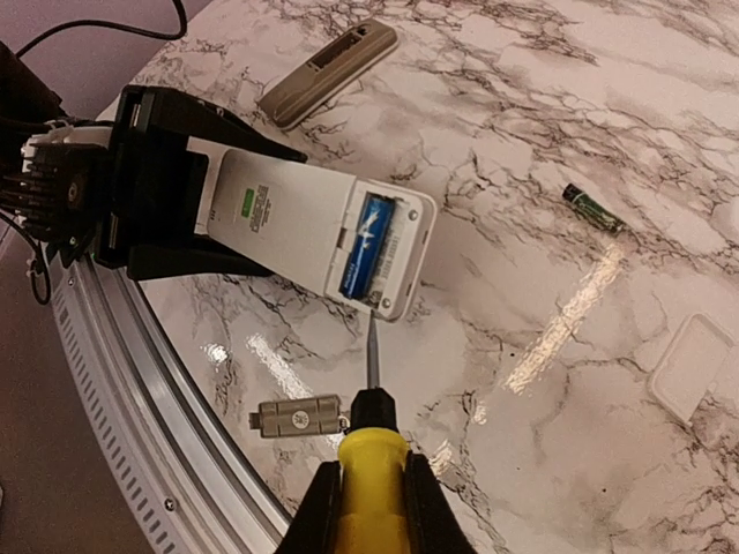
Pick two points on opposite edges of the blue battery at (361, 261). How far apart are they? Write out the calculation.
True span ≈ 4.4 cm
Opposite edges: (350, 298), (382, 197)
Apparent span = √((382 − 350)² + (298 − 197)²) = 106 px
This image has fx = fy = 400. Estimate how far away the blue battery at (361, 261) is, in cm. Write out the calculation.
Depth = focal length × true span / apparent span = 400 × 4.4 / 106 = 16.6 cm
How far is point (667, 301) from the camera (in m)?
0.180
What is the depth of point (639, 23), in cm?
23.8
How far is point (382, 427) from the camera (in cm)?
9.7
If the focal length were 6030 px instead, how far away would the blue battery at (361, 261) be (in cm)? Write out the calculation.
Depth = focal length × true span / apparent span = 6030 × 4.4 / 106 = 250.3 cm
